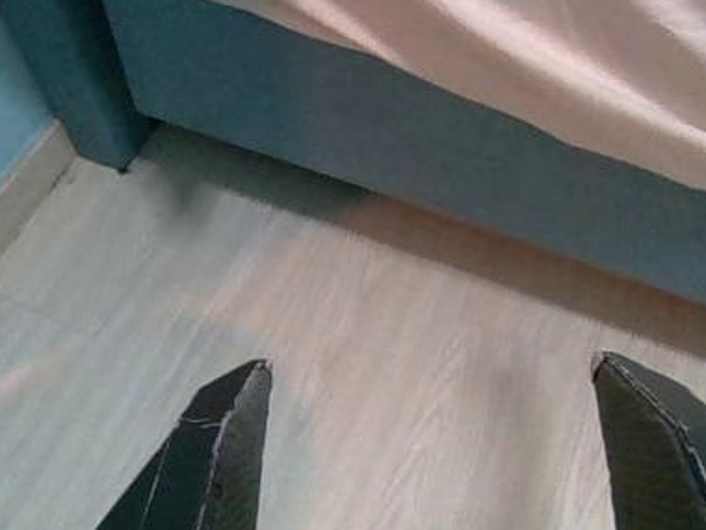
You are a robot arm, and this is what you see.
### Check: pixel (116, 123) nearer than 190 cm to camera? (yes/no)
Yes

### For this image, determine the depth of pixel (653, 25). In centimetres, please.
~47.5 cm

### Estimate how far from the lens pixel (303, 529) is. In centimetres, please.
~69.5 cm

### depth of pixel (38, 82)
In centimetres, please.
~83.4 cm

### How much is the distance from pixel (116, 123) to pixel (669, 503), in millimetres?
~839 mm

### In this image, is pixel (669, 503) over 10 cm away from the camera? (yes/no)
No

